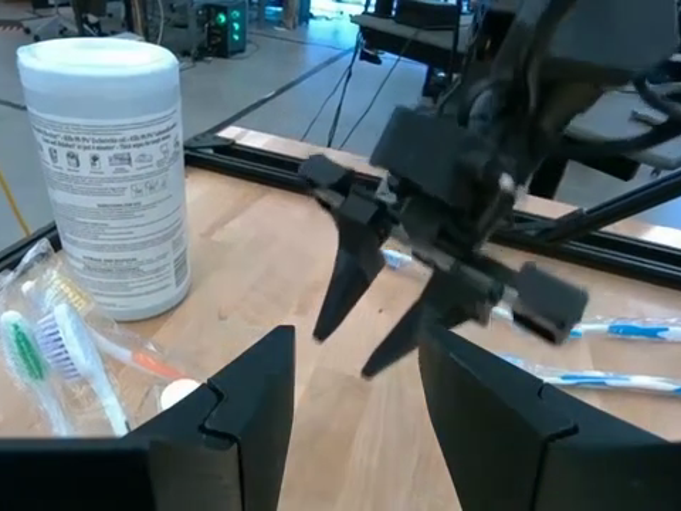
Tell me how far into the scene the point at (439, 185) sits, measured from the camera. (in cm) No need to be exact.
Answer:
That's 21 cm.
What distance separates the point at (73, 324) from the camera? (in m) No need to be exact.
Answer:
Depth: 0.16 m.
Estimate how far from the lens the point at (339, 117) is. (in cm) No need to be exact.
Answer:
Estimated at 345 cm.
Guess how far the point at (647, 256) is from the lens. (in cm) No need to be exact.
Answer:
It's 60 cm away.
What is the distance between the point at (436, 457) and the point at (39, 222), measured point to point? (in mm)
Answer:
Looks like 2133 mm.
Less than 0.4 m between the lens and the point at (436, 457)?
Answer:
Yes.
